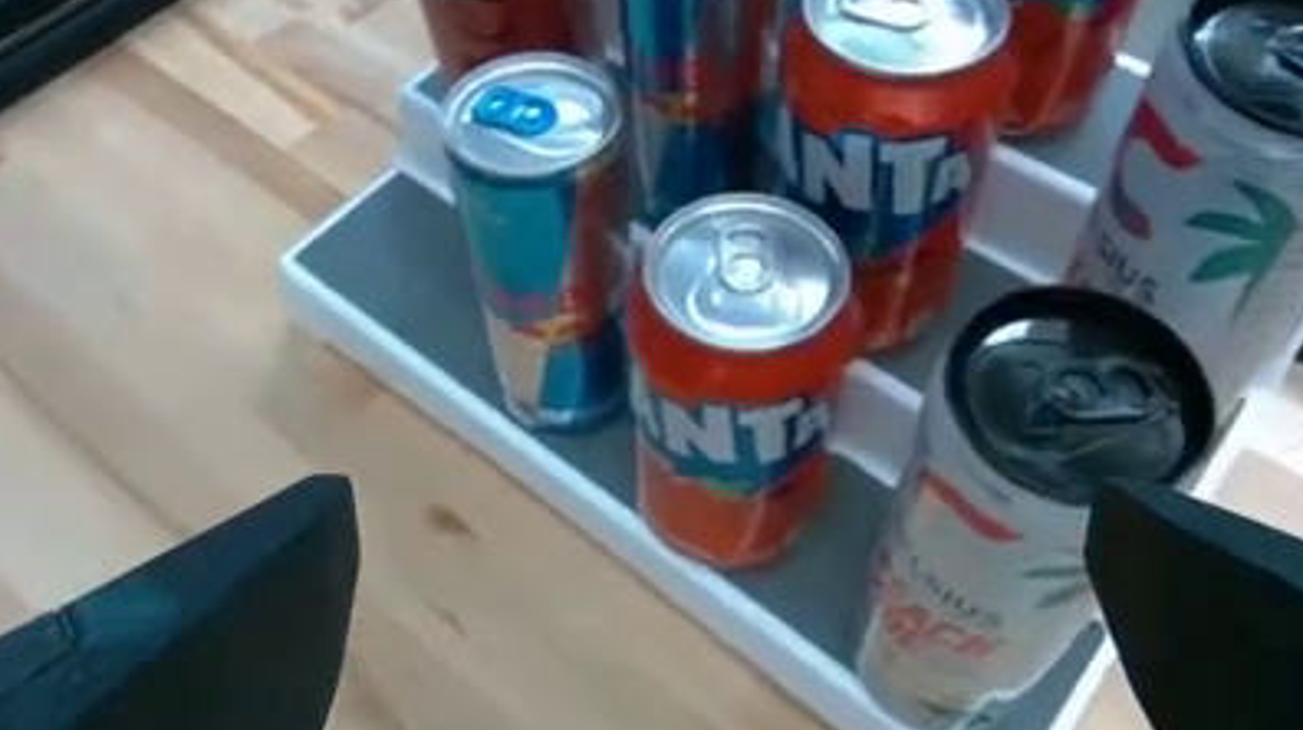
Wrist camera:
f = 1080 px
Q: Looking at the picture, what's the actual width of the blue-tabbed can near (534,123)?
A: around 48 millimeters
